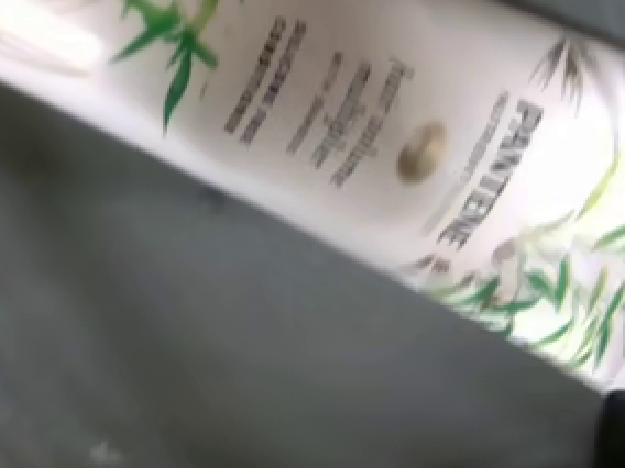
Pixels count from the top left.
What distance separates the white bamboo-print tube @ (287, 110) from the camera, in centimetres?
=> Roughly 13.1 centimetres.
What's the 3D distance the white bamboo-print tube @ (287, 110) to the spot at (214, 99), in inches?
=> Roughly 0.5 inches.
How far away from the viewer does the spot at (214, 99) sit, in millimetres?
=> Roughly 129 millimetres.
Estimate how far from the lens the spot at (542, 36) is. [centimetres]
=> Roughly 13.8 centimetres.
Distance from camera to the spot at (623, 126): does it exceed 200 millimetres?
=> Nope.
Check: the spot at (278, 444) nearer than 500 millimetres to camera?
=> Yep.
